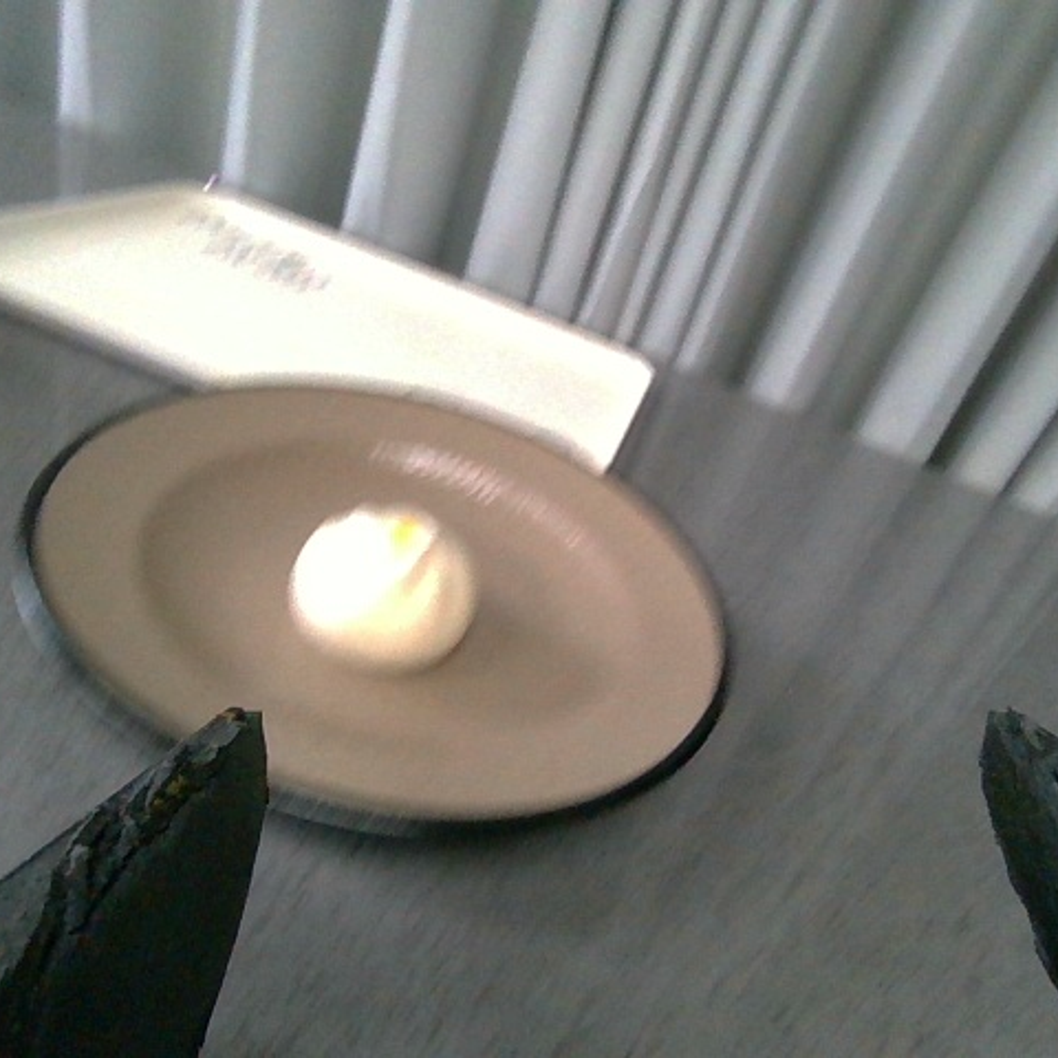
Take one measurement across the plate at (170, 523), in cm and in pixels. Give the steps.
Physical size ~ 20.5 cm
Edges: (36, 583), (721, 627)
Size in pixels = sqrt((721 - 36)**2 + (627 - 583)**2) = 686 px
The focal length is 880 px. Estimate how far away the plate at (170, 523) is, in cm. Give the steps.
Depth = focal length * physical size / size in pixels = 880 * 20.5 / 686 = 26.3 cm
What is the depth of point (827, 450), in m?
0.627
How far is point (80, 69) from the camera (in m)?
0.717
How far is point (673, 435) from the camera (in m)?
0.564
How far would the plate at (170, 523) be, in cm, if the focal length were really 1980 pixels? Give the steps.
Depth = focal length * physical size / size in pixels = 1980 * 20.5 / 686 = 59.2 cm
